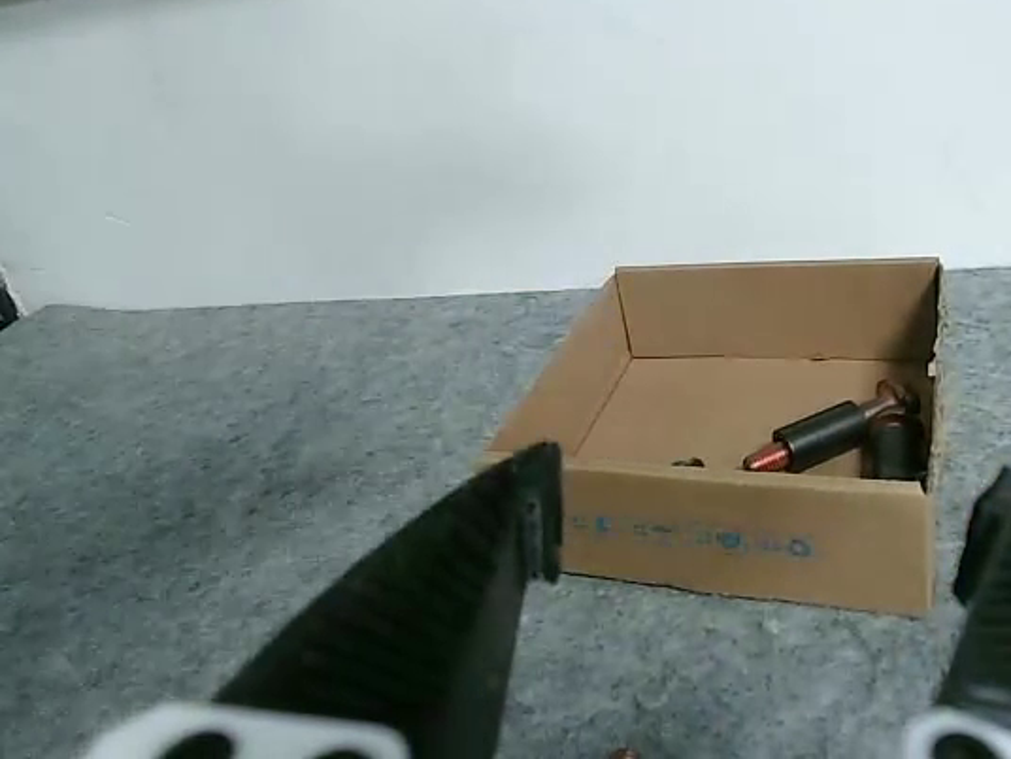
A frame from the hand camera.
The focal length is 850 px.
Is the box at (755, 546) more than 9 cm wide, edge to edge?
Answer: Yep
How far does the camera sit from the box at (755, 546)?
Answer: Approx. 272 mm
